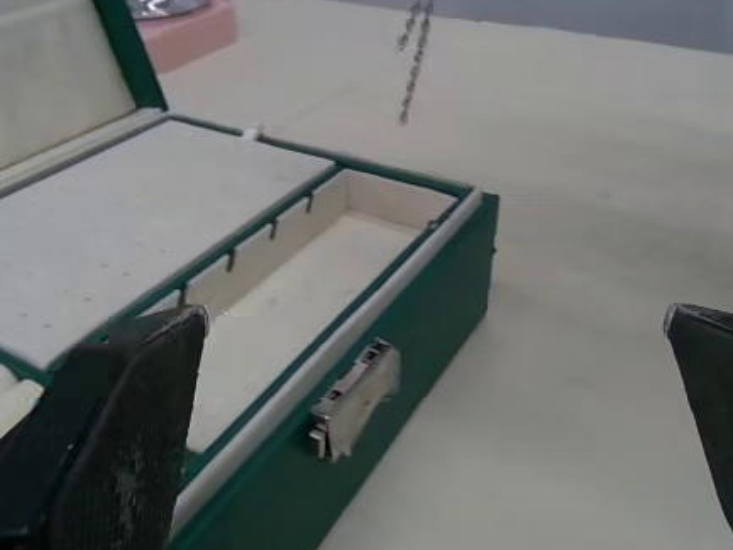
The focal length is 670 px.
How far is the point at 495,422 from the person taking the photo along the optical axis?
236mm

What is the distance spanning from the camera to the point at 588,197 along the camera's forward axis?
36.7 centimetres

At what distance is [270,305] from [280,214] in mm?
41

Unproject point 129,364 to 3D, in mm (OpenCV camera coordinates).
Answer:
(-26, 10, 73)

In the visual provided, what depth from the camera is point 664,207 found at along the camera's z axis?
35.6 centimetres

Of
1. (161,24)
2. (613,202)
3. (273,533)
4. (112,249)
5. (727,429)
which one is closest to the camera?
(727,429)

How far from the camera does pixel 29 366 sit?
0.578ft

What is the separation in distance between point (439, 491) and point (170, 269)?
0.11 meters

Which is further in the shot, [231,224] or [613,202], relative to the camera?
[613,202]

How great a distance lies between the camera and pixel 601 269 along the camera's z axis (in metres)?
0.31

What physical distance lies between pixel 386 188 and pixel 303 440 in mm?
129

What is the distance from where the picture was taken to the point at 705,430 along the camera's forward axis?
90 mm

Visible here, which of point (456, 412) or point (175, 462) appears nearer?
point (175, 462)

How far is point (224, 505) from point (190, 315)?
70 mm

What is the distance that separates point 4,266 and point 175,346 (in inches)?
6.18

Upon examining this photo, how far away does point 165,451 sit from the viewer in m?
0.08

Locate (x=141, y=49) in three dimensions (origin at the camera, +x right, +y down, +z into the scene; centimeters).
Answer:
(-10.7, -10.7, 31.6)

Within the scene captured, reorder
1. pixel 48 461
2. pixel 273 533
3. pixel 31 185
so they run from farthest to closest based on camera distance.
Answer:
1. pixel 31 185
2. pixel 273 533
3. pixel 48 461

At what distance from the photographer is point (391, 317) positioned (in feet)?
0.68

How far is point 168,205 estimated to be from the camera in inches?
9.71

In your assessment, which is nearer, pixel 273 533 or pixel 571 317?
pixel 273 533

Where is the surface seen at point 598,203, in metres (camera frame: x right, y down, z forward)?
(0.126, -0.039, 0.361)

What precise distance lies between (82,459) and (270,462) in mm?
101
